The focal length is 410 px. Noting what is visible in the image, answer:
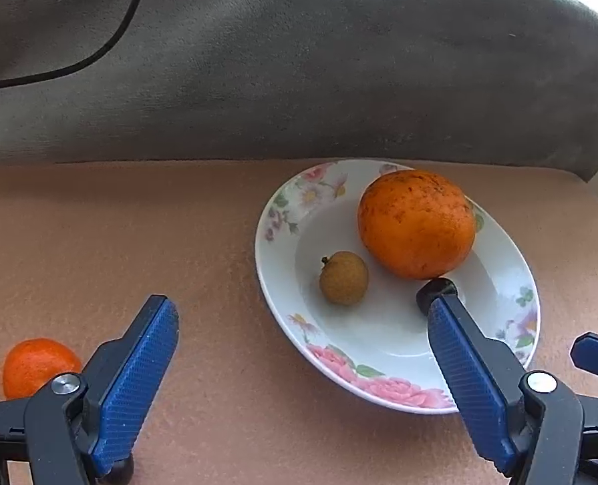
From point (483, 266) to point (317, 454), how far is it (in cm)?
16.4

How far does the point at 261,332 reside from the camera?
21.3cm

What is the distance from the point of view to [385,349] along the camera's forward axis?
214mm

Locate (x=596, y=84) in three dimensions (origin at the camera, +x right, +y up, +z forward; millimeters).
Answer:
(278, 138, 287)

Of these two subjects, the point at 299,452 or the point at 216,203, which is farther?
the point at 216,203

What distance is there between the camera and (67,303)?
0.192 metres

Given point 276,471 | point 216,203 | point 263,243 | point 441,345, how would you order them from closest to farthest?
point 441,345
point 276,471
point 263,243
point 216,203

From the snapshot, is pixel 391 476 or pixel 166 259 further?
pixel 166 259

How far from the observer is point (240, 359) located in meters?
0.200

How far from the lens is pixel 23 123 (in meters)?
0.195

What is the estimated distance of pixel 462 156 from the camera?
330 mm

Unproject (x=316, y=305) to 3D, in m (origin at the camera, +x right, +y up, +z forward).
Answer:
(0.009, -0.034, 0.216)

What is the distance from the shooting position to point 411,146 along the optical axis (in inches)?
11.85

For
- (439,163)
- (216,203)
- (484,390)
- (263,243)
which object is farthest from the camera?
(439,163)

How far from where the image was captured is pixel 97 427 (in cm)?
6.8

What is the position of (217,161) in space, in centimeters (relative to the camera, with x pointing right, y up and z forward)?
(-5.5, 5.5, 27.0)

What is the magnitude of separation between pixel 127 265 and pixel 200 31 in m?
0.133

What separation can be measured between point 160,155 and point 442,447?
0.774 ft

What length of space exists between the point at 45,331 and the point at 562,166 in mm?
483

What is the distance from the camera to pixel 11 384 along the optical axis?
5.30 inches

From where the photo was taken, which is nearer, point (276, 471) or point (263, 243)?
point (276, 471)

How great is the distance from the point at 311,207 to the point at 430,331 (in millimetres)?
150

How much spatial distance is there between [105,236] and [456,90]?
0.254 meters
